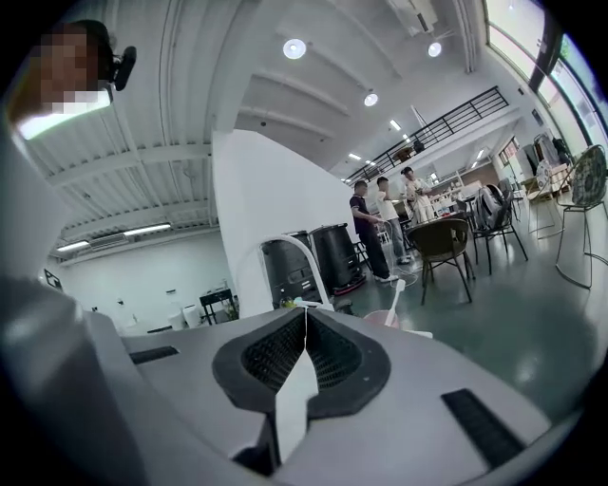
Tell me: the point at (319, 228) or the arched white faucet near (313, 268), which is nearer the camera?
Should be the arched white faucet near (313, 268).

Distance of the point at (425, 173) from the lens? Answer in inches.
150.6 in, roughly.

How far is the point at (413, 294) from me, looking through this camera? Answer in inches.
The depth is 46.1 in.

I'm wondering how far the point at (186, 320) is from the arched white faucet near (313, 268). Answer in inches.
Estimated: 178.6 in.

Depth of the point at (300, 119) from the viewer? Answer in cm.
It's about 435.0 cm away.

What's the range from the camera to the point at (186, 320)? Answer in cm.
The point at (186, 320) sits about 284.2 cm away.

